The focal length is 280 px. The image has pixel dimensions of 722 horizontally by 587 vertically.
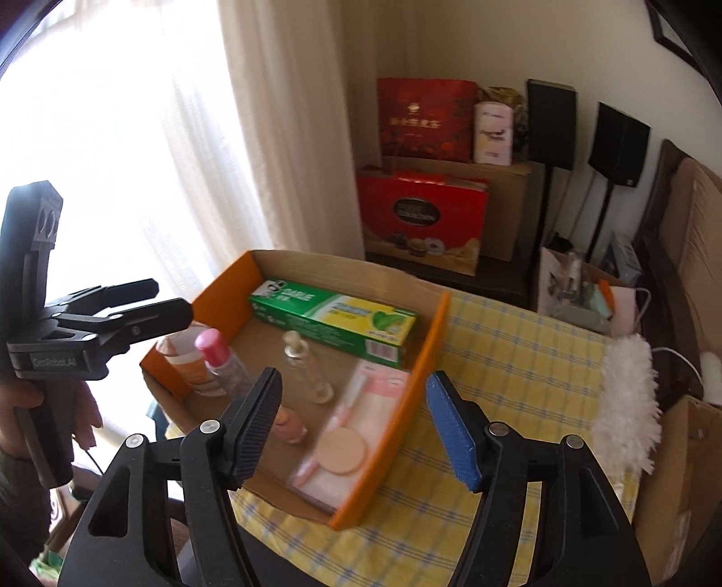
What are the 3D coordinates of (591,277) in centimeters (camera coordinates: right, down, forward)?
(63.8, -6.1, 54.3)

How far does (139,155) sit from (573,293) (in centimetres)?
89.5

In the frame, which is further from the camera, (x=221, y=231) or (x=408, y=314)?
(x=221, y=231)

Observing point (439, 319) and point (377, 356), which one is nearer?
point (439, 319)

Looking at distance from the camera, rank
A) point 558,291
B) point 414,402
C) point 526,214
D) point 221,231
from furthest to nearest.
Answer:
point 526,214 → point 558,291 → point 221,231 → point 414,402

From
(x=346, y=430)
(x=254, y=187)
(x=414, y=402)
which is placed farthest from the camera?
(x=254, y=187)

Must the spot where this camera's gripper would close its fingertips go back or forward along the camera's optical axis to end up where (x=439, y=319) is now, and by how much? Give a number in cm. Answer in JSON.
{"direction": "forward", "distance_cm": 11.7}

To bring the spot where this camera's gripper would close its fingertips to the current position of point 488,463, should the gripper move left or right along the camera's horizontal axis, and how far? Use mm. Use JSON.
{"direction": "right", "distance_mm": 36}

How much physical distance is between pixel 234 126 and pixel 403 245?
50.2cm

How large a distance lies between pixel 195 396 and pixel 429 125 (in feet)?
2.272

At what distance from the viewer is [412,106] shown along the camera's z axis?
518 mm

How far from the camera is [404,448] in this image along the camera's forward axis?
252 millimetres

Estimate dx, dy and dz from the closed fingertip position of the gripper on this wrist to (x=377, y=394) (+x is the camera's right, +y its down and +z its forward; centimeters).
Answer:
(2.6, 6.8, 16.6)

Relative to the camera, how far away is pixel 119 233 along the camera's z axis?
32.8cm

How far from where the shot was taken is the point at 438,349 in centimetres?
29.7

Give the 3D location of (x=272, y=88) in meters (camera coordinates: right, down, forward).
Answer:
(-0.130, -0.344, 0.345)

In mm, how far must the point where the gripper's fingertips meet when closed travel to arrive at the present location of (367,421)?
172

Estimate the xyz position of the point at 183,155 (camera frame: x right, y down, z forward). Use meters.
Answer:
(-0.259, -0.221, 0.329)

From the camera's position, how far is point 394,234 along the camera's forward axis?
69.4cm

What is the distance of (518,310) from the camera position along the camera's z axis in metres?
0.353

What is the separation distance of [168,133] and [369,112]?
46.4 cm

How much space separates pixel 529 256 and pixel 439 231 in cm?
44.9

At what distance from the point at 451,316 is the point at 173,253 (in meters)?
0.458

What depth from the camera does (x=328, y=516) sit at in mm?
199

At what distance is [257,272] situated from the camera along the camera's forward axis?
0.416 m

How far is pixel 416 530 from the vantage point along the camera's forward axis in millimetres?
188
